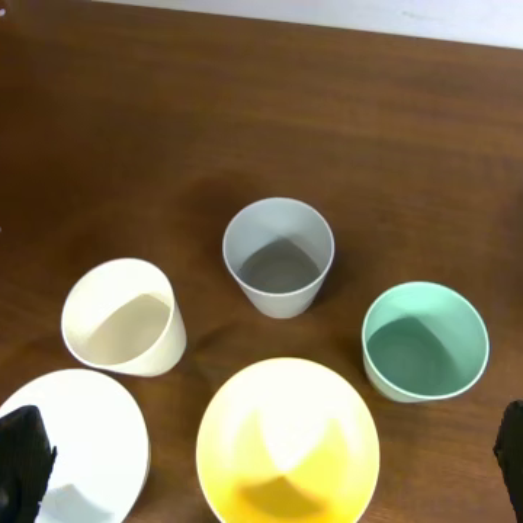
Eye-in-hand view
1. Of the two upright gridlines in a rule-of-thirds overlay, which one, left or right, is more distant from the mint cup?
left
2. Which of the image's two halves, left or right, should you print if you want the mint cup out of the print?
left
